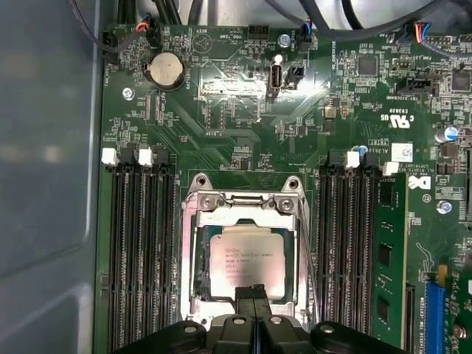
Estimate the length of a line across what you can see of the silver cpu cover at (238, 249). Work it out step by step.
Real size: about 7.6 cm
Endpoints: (181, 249), (309, 249)
Size in the image = 309 - 181 = 128 px
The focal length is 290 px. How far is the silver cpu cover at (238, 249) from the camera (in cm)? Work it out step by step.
Depth = focal length * real size / size in the image = 290 * 7.6 / 128 = 17.2 cm
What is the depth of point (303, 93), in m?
0.179
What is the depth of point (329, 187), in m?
0.174
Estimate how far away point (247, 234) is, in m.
0.170
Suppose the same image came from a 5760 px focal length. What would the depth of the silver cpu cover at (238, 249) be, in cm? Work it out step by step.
Depth = focal length * real size / size in the image = 5760 * 7.6 / 128 = 342.0 cm
